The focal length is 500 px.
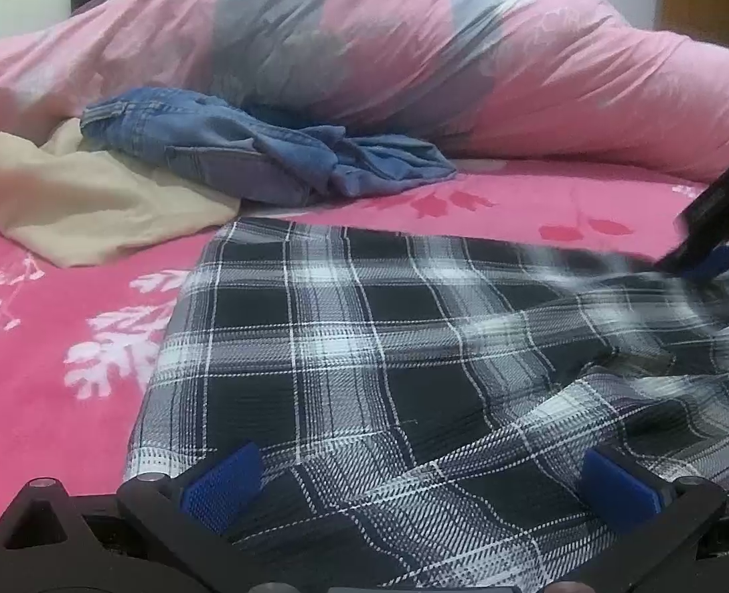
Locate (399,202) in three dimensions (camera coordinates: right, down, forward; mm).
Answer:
(33, -90, 474)

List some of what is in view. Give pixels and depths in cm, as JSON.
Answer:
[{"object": "black-and-white plaid garment", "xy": [367, 361], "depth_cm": 18.4}, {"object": "beige cloth", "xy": [86, 207], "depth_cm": 35.3}, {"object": "blue denim garment", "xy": [260, 153], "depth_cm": 39.5}]

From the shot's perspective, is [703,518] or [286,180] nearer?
[703,518]

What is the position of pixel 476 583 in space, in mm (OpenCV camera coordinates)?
(23, 62, 95)

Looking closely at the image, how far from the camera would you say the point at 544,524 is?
10.9 centimetres

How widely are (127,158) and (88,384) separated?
27.2 cm

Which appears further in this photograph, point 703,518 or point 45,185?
point 45,185

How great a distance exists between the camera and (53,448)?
5.70 inches

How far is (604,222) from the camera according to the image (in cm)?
45.7

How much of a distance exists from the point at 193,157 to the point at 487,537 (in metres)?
0.36

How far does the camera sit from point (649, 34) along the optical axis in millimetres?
573

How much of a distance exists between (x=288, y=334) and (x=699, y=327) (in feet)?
0.66

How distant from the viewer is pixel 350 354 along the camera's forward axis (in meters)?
0.19

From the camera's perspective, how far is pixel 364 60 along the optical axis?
0.54m

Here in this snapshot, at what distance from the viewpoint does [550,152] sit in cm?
65.7

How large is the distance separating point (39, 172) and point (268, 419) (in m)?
0.35

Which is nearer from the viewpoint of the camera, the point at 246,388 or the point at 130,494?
the point at 130,494

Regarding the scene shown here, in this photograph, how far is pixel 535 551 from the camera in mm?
102
